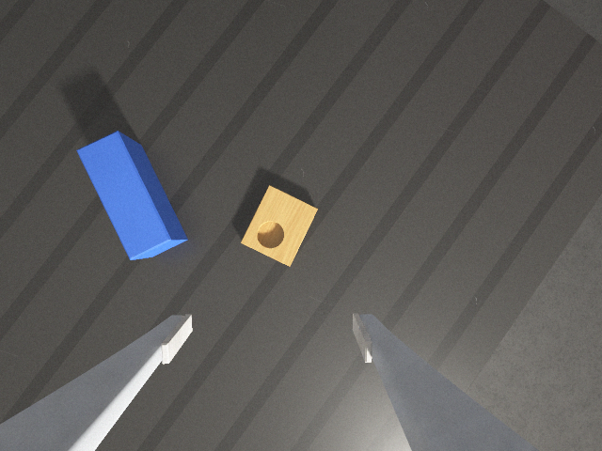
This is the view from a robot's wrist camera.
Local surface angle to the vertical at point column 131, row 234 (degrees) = 90°
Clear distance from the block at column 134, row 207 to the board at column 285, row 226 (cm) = 5.2cm
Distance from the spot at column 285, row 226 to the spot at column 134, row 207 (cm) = 12.8cm
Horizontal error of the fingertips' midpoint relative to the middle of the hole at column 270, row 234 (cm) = 3.8cm
